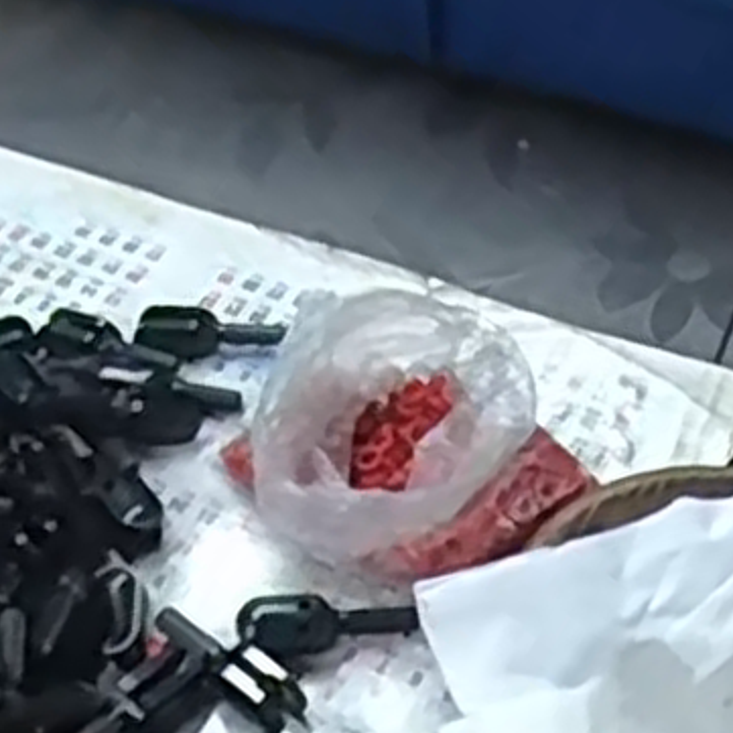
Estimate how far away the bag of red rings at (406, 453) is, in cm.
36.0
